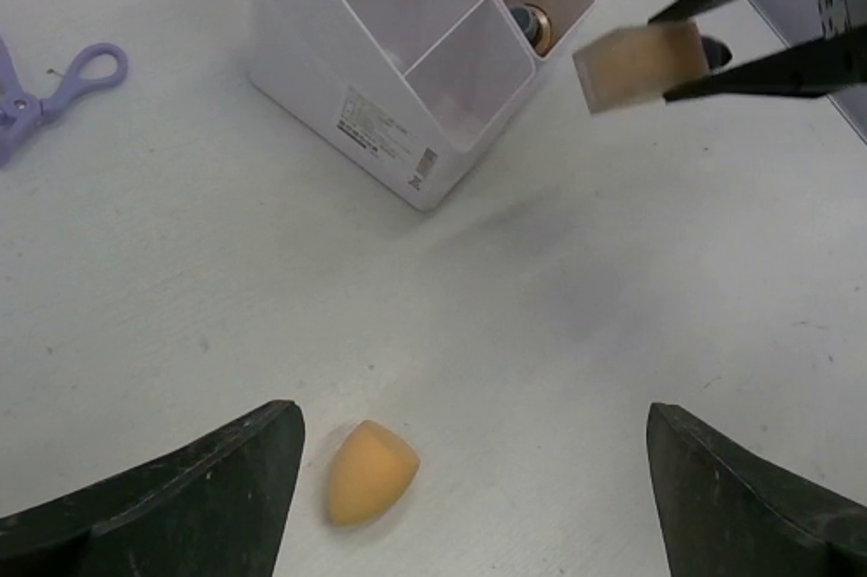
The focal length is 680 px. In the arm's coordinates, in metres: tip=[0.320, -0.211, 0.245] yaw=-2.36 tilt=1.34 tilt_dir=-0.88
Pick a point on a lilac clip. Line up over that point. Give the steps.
Lilac clip: at (19, 112)
Where the gripper would land: (317, 552)
Error right in the image ≈ -0.183 m
Error up in the image ≈ 0.208 m
Image right, in the arm's axes = (cos(yaw), sin(yaw)) = (cos(-2.36), sin(-2.36)) = (-0.710, -0.704)
Image up, in the arm's axes = (-sin(yaw), cos(yaw)) = (0.704, -0.710)
Move = error right · image right + error up · image up = -0.183 · (-0.710, -0.704) + 0.208 · (0.704, -0.710) = (0.276, -0.019) m
Goal = tip + move = (0.320, -0.211) + (0.276, -0.019) = (0.596, -0.230) m
Distance to move = √(0.276² + (-0.019)²) = 0.277 m
Lined up already (within 0.02 m)? 0.277 ≥ 0.02, so no
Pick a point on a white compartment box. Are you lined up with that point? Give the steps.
White compartment box: at (423, 18)
Where the gripper would land: (317, 552)
Error right in the image ≈ 0.019 m
Error up in the image ≈ 0.318 m
Image right, in the arm's axes = (cos(yaw), sin(yaw)) = (cos(-2.36), sin(-2.36)) = (-0.710, -0.704)
Image up, in the arm's axes = (-sin(yaw), cos(yaw)) = (0.704, -0.710)
Move = error right · image right + error up · image up = 0.019 · (-0.710, -0.704) + 0.318 · (0.704, -0.710) = (0.210, -0.239) m
Goal = tip + move = (0.320, -0.211) + (0.210, -0.239) = (0.530, -0.450) m
Distance to move = √(0.210² + (-0.239)²) = 0.318 m
Lined up (within 0.02 m)? 0.318 ≥ 0.02, so no
